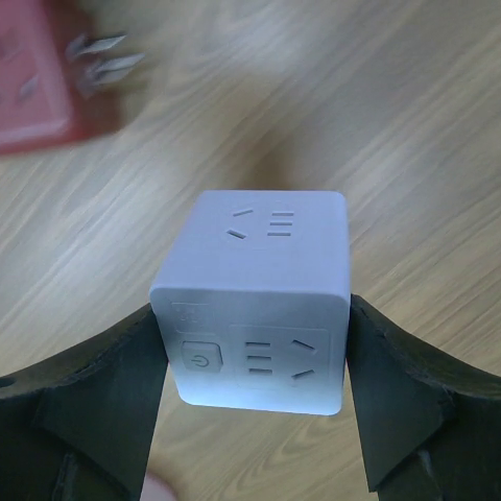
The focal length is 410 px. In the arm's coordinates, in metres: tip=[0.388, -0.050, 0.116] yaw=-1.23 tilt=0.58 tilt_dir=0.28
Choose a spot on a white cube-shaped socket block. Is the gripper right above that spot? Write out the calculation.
White cube-shaped socket block: at (260, 304)
Spot straight below the gripper: (257, 306)
Offset right in the image ≈ 0.001 m
Offset up in the image ≈ 0.015 m
Image right, in the arm's axes = (cos(yaw), sin(yaw)) = (cos(-1.23), sin(-1.23)) = (0.334, -0.942)
Image up, in the arm's axes = (-sin(yaw), cos(yaw)) = (0.942, 0.334)
Move = offset right · image right + offset up · image up = 0.001 · (0.334, -0.942) + 0.015 · (0.942, 0.334) = (0.014, 0.004) m
Goal = tip + move = (0.388, -0.050) + (0.014, 0.004) = (0.402, -0.046) m
Distance to move = √(0.014² + 0.004²) = 0.015 m
Lined up (within 0.02 m)? 0.015 < 0.02, so yes
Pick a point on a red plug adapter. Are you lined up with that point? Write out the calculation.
Red plug adapter: at (10, 78)
Spot straight below the gripper: (257, 306)
Offset right in the image ≈ -0.085 m
Offset up in the image ≈ 0.080 m
Image right, in the arm's axes = (cos(yaw), sin(yaw)) = (cos(-1.23), sin(-1.23)) = (0.334, -0.942)
Image up, in the arm's axes = (-sin(yaw), cos(yaw)) = (0.942, 0.334)
Move = offset right · image right + offset up · image up = -0.085 · (0.334, -0.942) + 0.080 · (0.942, 0.334) = (0.047, 0.107) m
Goal = tip + move = (0.388, -0.050) + (0.047, 0.107) = (0.435, 0.057) m
Distance to move = √(0.047² + 0.107²) = 0.117 m
Lined up (within 0.02 m)? 0.117 ≥ 0.02, so no
